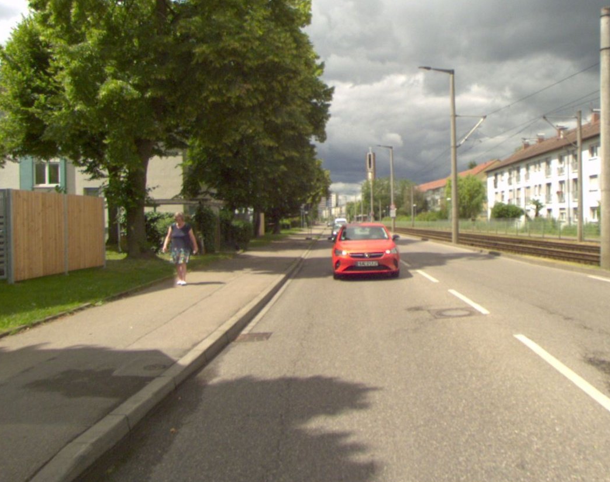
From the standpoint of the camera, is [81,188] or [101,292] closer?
[101,292]

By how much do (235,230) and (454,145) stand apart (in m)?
12.4

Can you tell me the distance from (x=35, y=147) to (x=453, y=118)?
21276 millimetres

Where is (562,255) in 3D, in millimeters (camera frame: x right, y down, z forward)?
(10656, 583, 20566)

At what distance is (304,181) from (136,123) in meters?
22.9

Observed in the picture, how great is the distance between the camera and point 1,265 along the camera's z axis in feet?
37.8

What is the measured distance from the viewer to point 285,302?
11147mm

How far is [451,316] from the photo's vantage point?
8.47 metres

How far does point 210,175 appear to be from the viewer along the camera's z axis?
30.3 m

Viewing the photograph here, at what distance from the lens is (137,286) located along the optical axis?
12.7 meters

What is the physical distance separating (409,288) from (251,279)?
4457mm

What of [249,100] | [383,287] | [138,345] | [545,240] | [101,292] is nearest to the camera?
[138,345]

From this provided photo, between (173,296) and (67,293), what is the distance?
195 cm

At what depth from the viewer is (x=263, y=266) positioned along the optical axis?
1851 centimetres

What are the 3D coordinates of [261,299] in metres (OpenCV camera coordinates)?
(-0.75, 1.15, 10.82)

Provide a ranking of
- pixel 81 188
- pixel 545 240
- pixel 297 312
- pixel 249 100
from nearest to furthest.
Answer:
pixel 297 312
pixel 249 100
pixel 545 240
pixel 81 188

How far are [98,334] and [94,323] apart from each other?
0.98 m

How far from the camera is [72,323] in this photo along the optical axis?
29.2ft

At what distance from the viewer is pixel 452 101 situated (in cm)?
2785

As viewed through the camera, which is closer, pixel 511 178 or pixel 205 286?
pixel 205 286

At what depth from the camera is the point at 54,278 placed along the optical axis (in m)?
13.2

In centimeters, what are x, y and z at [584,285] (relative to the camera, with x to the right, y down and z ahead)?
(624, 98, 1108)

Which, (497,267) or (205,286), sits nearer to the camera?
(205,286)
